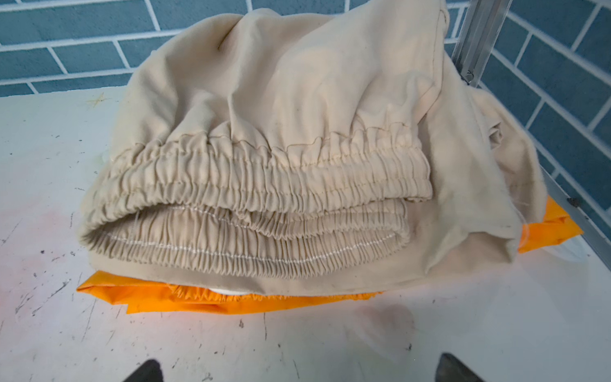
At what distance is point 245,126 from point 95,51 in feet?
1.243

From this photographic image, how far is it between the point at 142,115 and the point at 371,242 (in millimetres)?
138

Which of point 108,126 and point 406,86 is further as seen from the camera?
point 108,126

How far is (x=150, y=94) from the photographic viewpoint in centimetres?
15.9

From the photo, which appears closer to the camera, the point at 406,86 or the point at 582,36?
the point at 406,86

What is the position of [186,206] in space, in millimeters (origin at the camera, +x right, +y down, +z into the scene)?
(-58, 8, 130)

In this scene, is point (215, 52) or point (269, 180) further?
point (215, 52)

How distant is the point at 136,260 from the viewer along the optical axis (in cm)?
12.6

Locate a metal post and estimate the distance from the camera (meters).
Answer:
(490, 20), 0.382 meters

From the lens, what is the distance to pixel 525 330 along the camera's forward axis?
0.167m

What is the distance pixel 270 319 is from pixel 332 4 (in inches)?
14.32

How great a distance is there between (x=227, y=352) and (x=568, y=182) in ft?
1.173

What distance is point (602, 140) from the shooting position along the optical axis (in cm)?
26.8

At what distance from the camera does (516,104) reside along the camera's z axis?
0.361 meters

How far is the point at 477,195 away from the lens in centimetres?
13.8

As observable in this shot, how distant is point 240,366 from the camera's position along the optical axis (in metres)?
0.154

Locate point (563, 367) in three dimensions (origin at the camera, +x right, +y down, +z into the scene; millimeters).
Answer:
(142, 91, 154)

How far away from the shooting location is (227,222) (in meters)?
0.137
